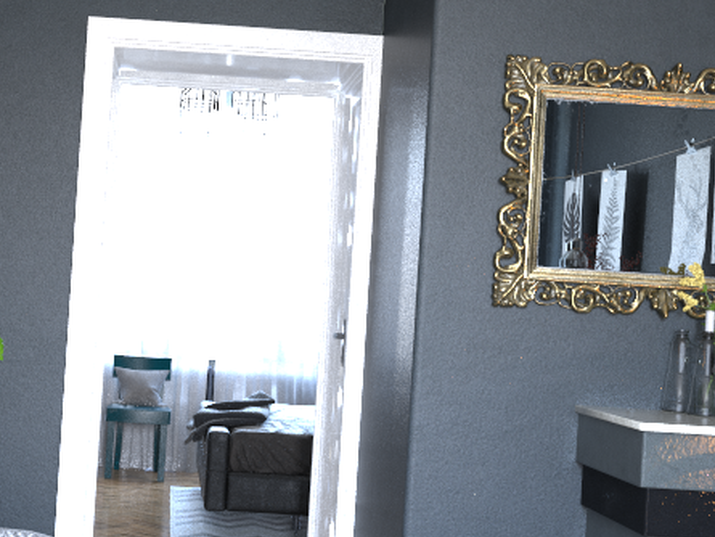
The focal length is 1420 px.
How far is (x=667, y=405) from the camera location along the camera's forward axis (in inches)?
174

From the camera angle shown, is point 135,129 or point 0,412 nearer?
point 0,412

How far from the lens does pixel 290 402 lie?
10038 millimetres

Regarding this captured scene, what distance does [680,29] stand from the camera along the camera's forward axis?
4.53 metres

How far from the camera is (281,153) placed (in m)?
10.1

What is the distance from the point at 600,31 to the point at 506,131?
435 millimetres

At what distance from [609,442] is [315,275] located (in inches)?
235

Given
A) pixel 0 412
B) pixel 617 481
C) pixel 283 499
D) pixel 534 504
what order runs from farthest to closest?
1. pixel 283 499
2. pixel 0 412
3. pixel 534 504
4. pixel 617 481

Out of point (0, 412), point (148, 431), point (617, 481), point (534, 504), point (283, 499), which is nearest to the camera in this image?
point (617, 481)

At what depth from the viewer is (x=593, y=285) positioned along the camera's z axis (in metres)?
4.46

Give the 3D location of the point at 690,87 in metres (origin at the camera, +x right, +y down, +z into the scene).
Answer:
(1.01, -0.55, 4.49)

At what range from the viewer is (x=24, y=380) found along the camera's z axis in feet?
17.6

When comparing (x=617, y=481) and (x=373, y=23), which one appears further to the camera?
(x=373, y=23)

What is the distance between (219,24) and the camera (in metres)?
5.49

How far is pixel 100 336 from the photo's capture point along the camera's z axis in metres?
6.31

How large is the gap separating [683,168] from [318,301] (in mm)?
5686

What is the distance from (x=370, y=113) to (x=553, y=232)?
1294mm

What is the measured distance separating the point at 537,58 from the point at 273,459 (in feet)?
11.3

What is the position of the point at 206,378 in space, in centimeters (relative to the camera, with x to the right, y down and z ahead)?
(-106, 78, 1000)

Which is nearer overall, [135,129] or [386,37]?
[386,37]

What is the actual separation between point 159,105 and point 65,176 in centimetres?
462

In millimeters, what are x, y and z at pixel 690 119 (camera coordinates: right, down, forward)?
(1012, -456, 4514)

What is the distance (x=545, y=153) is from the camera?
445cm
